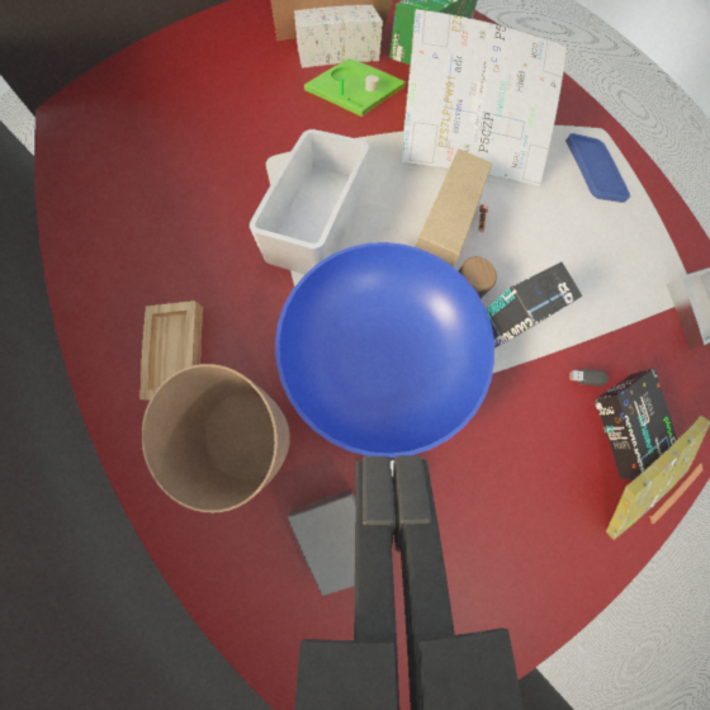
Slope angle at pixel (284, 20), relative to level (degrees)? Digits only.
62
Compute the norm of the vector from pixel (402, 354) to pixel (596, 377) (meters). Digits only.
0.188
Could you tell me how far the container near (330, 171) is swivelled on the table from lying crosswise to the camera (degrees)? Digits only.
71
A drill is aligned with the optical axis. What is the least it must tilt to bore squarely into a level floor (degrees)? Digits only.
12
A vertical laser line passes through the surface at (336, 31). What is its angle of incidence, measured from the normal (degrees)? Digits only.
90
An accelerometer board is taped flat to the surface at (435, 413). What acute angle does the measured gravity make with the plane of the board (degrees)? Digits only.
47
